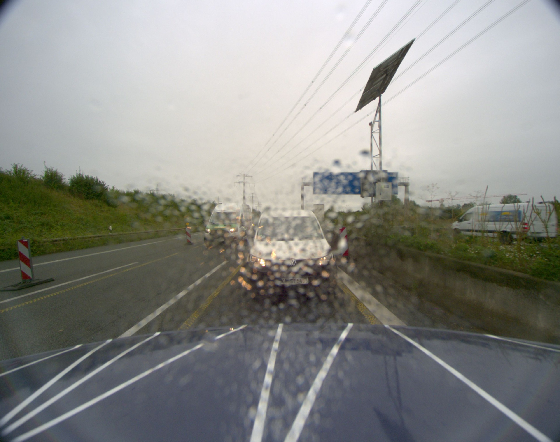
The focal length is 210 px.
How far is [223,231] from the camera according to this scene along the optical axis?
1104cm

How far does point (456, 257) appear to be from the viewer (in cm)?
338

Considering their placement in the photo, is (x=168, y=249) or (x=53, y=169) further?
(x=53, y=169)

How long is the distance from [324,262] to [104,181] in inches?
1324

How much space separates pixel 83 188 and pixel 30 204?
7.72 m

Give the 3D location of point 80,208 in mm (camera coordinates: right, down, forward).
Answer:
(-20878, -1279, 21753)

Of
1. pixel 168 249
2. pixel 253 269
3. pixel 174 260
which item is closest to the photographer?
pixel 253 269

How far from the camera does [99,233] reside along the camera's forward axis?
17.8m

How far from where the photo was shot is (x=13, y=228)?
43.3 feet

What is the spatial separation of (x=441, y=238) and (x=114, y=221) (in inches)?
1105

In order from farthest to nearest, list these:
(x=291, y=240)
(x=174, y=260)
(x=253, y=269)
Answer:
(x=174, y=260) > (x=291, y=240) > (x=253, y=269)

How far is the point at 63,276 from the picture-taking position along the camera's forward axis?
676cm

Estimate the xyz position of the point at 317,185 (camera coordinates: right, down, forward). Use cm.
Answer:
(713, -667, 3860)

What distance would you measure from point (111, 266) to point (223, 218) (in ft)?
20.4

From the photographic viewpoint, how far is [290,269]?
12.0ft

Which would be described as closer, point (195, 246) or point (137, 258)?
point (137, 258)

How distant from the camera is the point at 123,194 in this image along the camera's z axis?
3279 centimetres

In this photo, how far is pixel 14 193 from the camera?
16554mm

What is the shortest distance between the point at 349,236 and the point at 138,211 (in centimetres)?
3155

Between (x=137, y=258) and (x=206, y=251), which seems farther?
(x=206, y=251)

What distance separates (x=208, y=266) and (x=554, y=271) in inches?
311

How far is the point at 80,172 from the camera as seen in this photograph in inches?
1028

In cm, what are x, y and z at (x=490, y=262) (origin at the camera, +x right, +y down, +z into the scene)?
(349, 69, 336)
